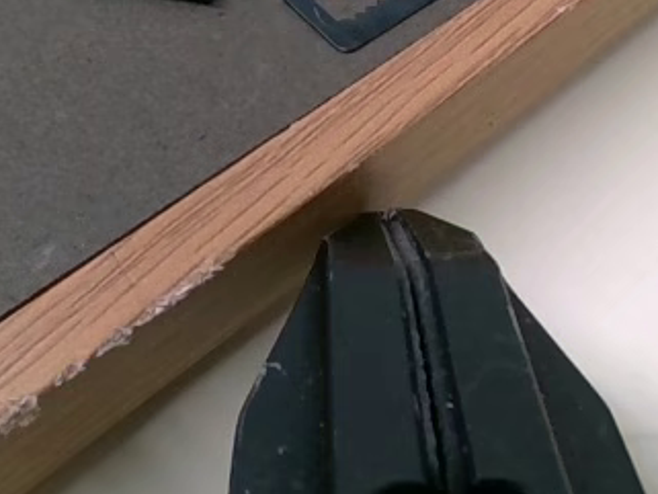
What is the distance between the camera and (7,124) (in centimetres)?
9.5

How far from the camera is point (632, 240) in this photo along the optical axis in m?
0.124

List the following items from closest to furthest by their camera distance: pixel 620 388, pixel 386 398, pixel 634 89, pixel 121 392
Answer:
pixel 386 398
pixel 121 392
pixel 620 388
pixel 634 89

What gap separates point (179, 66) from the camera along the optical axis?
0.100m

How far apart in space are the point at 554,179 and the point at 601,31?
2.4 centimetres

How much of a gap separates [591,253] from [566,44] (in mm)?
32

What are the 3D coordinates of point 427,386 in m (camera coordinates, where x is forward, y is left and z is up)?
(0.066, -0.008, -0.011)

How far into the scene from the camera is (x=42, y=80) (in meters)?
0.099

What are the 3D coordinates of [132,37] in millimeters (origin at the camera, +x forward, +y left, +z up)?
(102, 26, 27)

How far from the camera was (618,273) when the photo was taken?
12.1 centimetres

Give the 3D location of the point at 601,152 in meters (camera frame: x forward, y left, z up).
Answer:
(0.132, -0.045, 0.016)

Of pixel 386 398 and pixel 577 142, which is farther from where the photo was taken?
pixel 577 142

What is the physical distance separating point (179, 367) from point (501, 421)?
4.2 centimetres

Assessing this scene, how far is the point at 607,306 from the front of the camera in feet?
0.390

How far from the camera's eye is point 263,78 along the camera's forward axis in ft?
0.325

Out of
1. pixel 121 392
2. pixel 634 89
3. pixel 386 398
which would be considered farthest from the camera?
pixel 634 89

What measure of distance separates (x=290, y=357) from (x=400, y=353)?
12mm

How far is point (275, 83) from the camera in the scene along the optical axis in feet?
0.323

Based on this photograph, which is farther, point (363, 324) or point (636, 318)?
point (636, 318)

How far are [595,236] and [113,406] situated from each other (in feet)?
0.250

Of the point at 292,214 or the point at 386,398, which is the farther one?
the point at 292,214

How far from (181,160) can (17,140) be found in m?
0.020

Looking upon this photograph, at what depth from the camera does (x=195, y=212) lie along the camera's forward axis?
0.288 ft
